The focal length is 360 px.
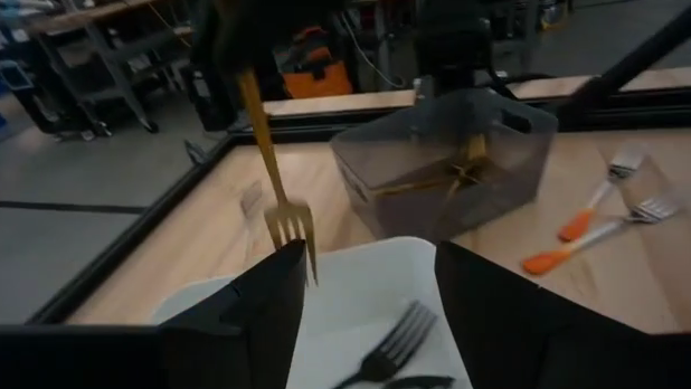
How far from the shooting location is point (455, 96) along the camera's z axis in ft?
1.467

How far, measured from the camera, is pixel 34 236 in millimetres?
2197

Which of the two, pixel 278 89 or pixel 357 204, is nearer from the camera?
pixel 357 204

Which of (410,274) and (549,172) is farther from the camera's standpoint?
(549,172)

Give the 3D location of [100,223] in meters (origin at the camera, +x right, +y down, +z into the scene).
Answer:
(-1.497, 0.174, 2.184)

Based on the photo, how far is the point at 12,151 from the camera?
363.1 cm

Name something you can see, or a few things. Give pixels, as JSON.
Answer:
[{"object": "all-gold fork", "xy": [273, 172]}]

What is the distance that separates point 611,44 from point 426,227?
3.303 meters

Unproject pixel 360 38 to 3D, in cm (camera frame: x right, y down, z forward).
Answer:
(12.6, -130.1, 302.7)

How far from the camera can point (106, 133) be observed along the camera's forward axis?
3462 millimetres

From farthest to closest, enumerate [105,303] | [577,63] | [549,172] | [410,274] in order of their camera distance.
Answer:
[577,63] → [549,172] → [105,303] → [410,274]

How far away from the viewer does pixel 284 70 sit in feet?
8.946

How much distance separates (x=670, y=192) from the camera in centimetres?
34.4

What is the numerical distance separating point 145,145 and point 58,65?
1.035 meters

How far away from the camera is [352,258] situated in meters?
0.252

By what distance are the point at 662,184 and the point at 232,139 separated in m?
0.576

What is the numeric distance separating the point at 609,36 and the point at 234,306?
3.733 metres

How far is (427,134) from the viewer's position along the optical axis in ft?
1.525
